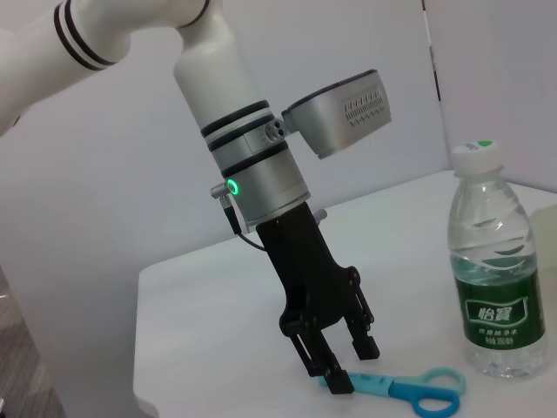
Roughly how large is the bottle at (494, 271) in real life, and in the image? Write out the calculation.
True size ~ 18.0 cm
Opposite edges: (476, 141), (510, 377)
Apparent size = sqrt((510 - 476)**2 + (377 - 141)**2) = 238 px
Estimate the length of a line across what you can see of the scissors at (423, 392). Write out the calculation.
True size ~ 8.1 cm
Opposite edges: (359, 392), (464, 392)
Apparent size = 464 - 359 = 105 px
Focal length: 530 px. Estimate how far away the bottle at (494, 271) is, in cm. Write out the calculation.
Distance from the camera = focal length * true size / apparent size = 530 * 18.0 / 238 = 40.1 cm
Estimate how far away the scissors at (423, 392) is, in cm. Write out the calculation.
Distance from the camera = focal length * true size / apparent size = 530 * 8.1 / 105 = 40.9 cm
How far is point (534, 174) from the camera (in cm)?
78.7
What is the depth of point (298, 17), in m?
0.884
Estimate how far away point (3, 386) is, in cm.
218.1
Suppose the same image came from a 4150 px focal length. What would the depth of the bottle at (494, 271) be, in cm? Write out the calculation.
Distance from the camera = focal length * true size / apparent size = 4150 * 18.0 / 238 = 313.9 cm
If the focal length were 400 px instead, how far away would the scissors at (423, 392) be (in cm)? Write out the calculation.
Distance from the camera = focal length * true size / apparent size = 400 * 8.1 / 105 = 30.9 cm
